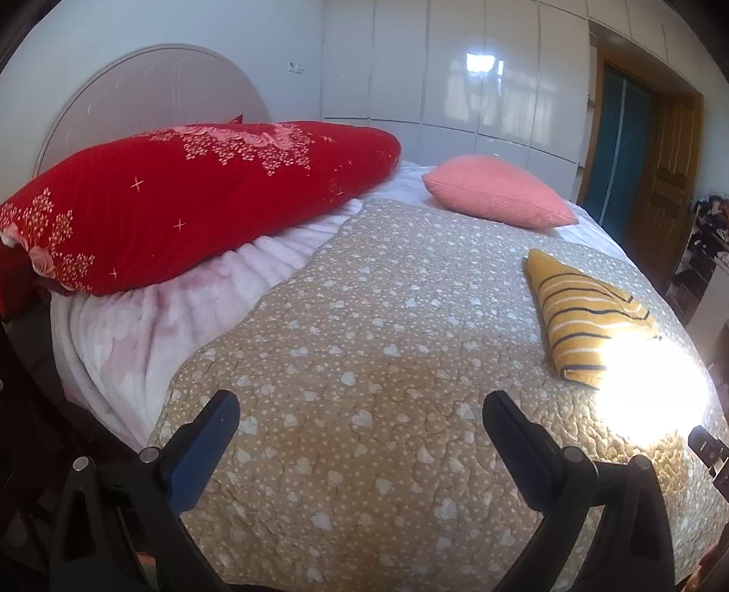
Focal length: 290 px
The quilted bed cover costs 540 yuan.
<question>How far away from the viewer does the garment at x=584, y=312 sit?</question>
<answer>About 27.6 centimeters.</answer>
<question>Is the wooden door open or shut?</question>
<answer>The wooden door is open.</answer>
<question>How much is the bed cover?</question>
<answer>540 yuan</answer>
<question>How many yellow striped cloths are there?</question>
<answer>Just one</answer>
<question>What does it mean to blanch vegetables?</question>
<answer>Boil briefly, then cool quickly</answer>
<question>How far back from the lens is the long red pillow at x=192, y=209?</question>
<answer>About 35.9 centimeters.</answer>
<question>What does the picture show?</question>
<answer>A bed with a heart-patterned beige cover, a long red pillow, a pink pillow and a yellow striped cloth, with gripper fingers in front.</answer>
